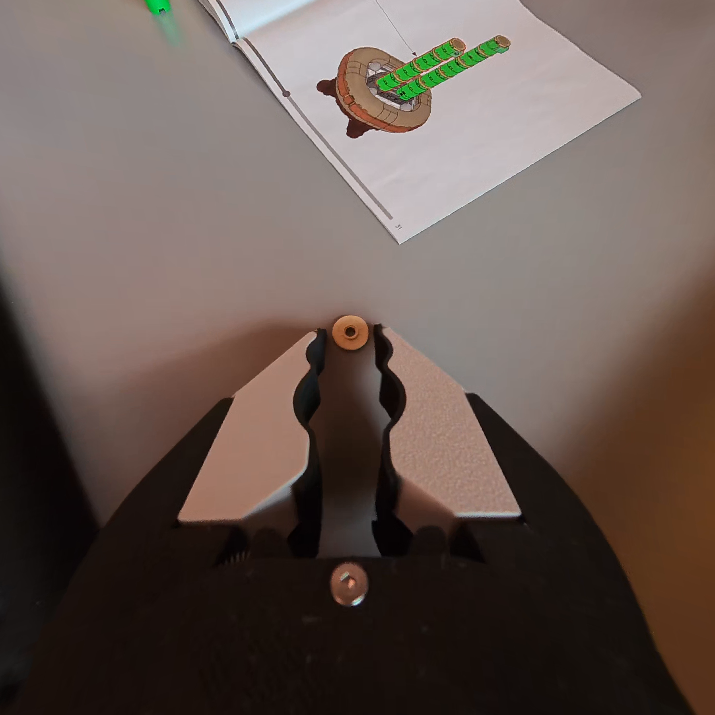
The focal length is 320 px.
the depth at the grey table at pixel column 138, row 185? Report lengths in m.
About 0.187 m.
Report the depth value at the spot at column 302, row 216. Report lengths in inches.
About 7.0 in.
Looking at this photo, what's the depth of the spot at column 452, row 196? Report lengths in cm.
About 17.7 cm.
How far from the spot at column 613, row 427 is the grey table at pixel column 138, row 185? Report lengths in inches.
About 10.9 in.
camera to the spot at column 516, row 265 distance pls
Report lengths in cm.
About 16.4 cm.
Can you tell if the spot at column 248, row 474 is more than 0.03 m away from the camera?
Yes.
